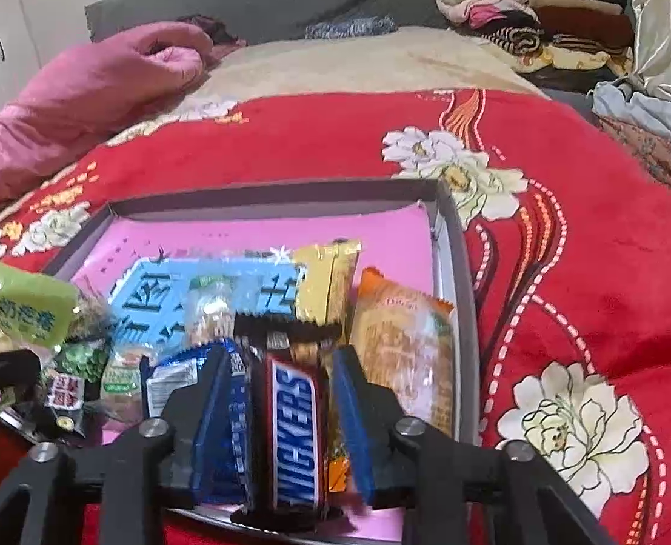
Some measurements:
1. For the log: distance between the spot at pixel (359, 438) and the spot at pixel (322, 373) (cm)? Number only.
5.6
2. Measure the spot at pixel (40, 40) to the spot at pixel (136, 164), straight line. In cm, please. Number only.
273.7
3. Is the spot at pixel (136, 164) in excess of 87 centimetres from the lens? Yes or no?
no
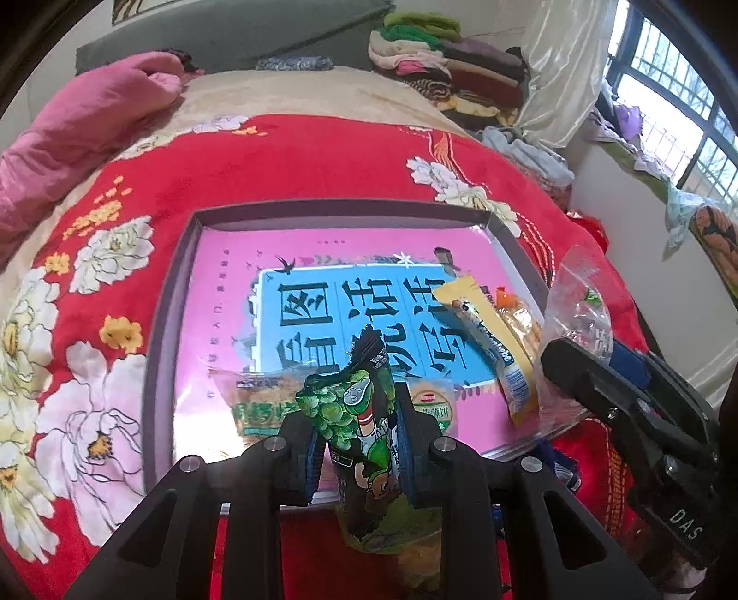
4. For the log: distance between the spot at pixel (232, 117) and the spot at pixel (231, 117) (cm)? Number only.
0.3
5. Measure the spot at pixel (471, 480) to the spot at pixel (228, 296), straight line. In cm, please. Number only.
19.5
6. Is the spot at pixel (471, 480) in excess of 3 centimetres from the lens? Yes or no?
yes
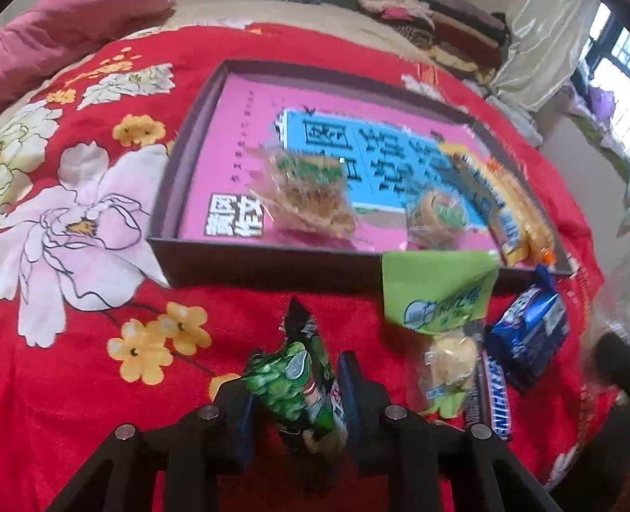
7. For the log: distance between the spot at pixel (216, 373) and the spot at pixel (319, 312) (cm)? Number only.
5.3
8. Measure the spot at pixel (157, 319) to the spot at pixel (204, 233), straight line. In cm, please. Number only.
5.3
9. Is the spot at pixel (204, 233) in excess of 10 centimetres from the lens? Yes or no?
yes
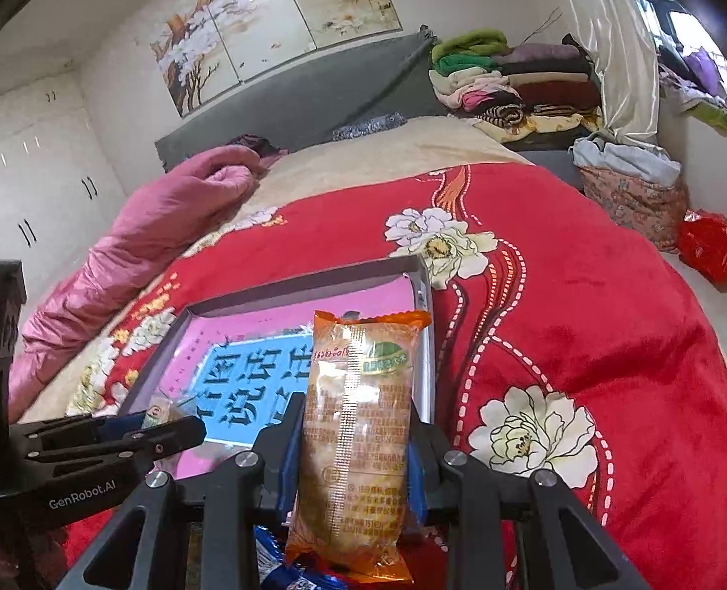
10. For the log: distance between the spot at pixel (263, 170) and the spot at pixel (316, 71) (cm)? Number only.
86.2
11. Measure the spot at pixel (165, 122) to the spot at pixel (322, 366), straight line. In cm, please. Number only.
280.3
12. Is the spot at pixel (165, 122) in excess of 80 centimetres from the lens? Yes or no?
yes
